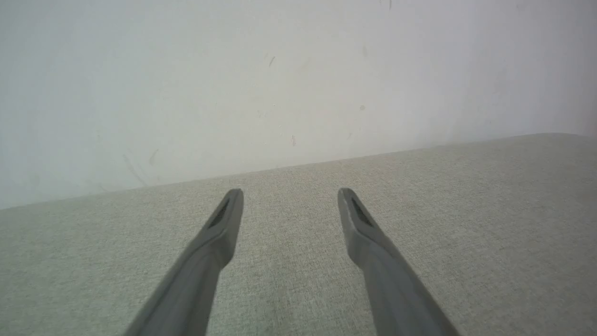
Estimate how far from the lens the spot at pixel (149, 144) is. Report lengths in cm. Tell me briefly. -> It's roughly 35.4 cm from the lens.
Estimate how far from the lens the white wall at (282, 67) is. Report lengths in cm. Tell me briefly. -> It's roughly 34.6 cm from the lens.
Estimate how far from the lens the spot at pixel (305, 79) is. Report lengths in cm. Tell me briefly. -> It's roughly 36.4 cm from the lens.
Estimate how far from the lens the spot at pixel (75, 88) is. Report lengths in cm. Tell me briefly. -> It's roughly 29.1 cm from the lens.
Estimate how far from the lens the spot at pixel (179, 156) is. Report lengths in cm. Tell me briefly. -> It's roughly 37.6 cm from the lens.
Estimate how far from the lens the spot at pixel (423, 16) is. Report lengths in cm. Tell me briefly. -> It's roughly 36.0 cm from the lens.
